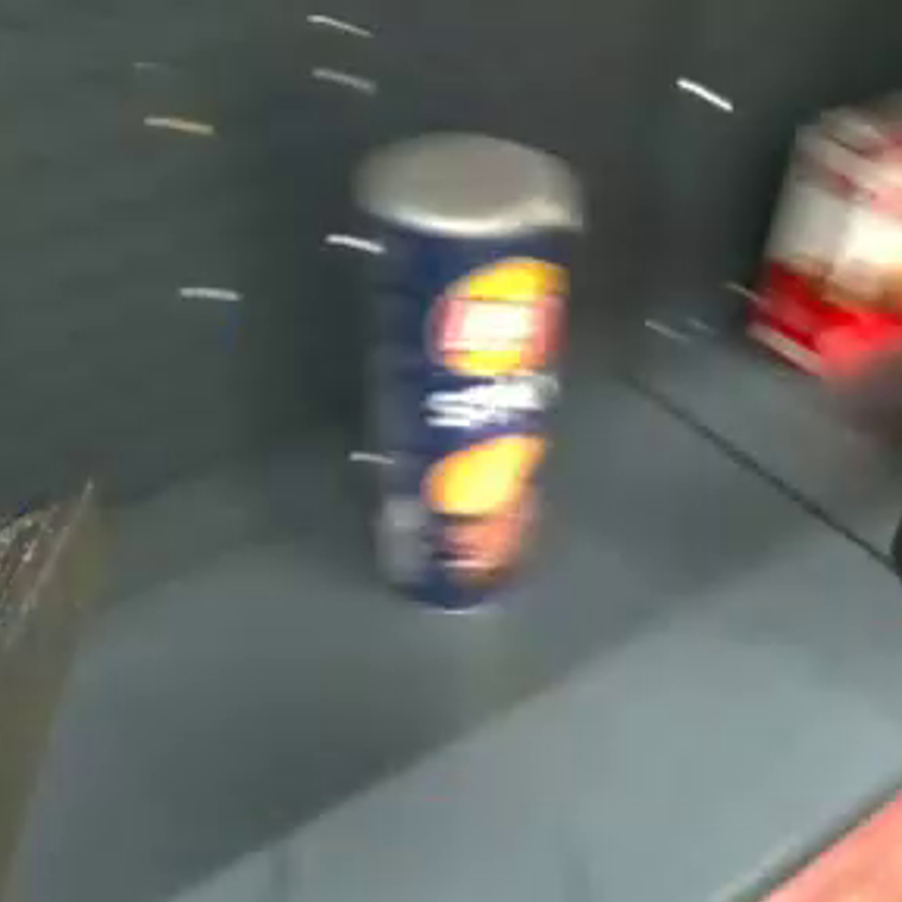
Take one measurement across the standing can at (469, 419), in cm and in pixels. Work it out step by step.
True span ~ 20.4 cm
Edges: (469, 136), (469, 606)
Span in pixels = 606 - 136 = 470 px
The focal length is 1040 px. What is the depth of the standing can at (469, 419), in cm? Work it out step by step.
Distance = focal length * true span / span in pixels = 1040 * 20.4 / 470 = 45.1 cm
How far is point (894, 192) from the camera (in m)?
0.562
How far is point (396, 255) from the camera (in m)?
0.390
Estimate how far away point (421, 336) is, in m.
0.407
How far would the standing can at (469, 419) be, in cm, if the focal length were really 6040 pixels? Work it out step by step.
Distance = focal length * true span / span in pixels = 6040 * 20.4 / 470 = 262.2 cm
